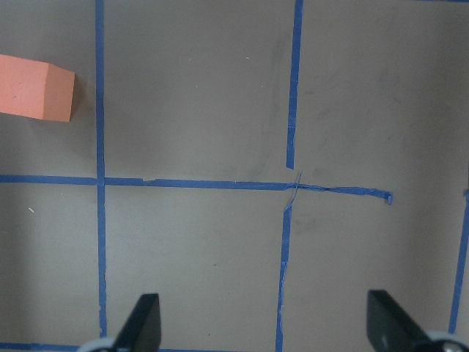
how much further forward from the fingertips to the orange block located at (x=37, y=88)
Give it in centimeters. Estimated 21.8 centimeters.
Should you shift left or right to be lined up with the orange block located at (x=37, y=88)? From what I can see, left.
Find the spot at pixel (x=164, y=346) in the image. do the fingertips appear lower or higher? In the image, the fingertips appear higher than the spot at pixel (x=164, y=346).
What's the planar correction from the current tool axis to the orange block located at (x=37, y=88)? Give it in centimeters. It's 22.9 centimeters left and 13.1 centimeters up in the gripper's frame.
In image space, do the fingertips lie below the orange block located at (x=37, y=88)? Yes.
